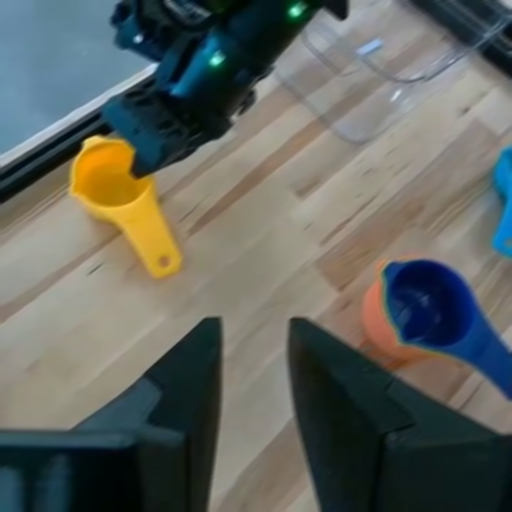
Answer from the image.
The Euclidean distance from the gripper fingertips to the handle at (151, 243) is 30 centimetres.
